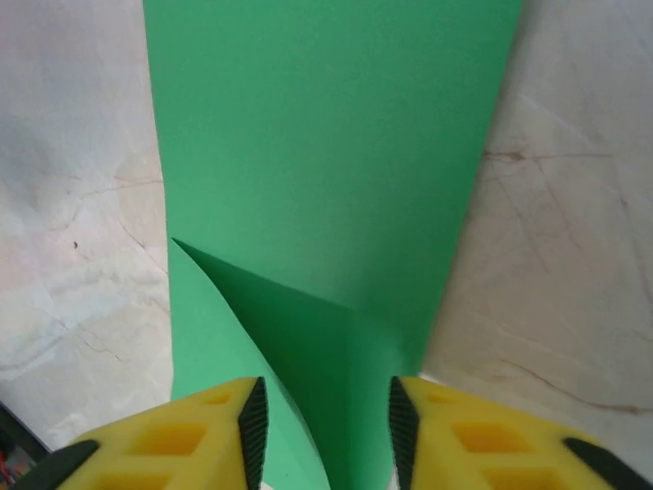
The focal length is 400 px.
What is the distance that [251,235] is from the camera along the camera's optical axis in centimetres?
11.6

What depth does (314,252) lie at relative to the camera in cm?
10.5

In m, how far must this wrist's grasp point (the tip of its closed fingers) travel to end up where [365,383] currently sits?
0.020

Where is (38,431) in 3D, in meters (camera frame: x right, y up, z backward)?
(-0.226, -0.148, -0.317)

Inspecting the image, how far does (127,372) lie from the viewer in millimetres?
193

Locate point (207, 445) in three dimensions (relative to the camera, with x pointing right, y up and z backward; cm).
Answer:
(-1.8, -3.1, -6.2)

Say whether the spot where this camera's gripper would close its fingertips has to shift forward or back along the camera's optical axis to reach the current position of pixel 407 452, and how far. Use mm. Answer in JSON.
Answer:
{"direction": "back", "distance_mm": 17}

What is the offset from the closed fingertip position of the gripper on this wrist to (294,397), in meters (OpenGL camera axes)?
(-0.010, -0.013, -0.035)

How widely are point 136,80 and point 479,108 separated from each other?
103 mm

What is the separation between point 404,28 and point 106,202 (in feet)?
0.423

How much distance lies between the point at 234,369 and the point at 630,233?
0.121m

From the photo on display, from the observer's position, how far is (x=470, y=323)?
89mm

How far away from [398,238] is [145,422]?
0.062 m

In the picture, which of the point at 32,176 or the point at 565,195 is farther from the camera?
the point at 32,176

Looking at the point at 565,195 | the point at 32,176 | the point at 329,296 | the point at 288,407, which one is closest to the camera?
the point at 565,195

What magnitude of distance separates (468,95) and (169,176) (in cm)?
9.4

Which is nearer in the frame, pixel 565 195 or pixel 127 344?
pixel 565 195

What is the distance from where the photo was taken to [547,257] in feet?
0.250

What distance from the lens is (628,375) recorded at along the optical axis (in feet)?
0.246

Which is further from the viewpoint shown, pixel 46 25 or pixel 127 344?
pixel 127 344

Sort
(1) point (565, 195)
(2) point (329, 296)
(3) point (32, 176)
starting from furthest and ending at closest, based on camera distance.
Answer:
(3) point (32, 176)
(2) point (329, 296)
(1) point (565, 195)

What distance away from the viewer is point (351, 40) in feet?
0.273

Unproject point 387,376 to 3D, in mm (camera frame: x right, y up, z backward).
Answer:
(17, -34, -105)

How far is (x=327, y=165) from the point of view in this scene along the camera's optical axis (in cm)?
9.6

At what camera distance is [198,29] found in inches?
4.09

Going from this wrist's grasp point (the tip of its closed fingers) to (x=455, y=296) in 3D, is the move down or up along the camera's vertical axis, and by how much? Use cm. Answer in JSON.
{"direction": "up", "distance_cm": 2.4}
